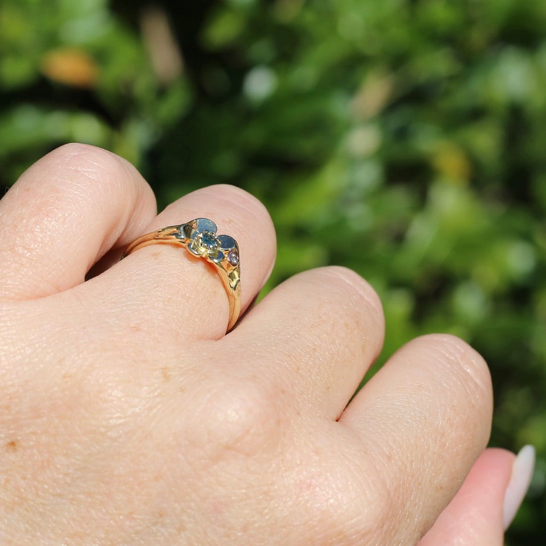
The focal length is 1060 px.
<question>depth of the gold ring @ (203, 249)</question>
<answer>157mm.</answer>
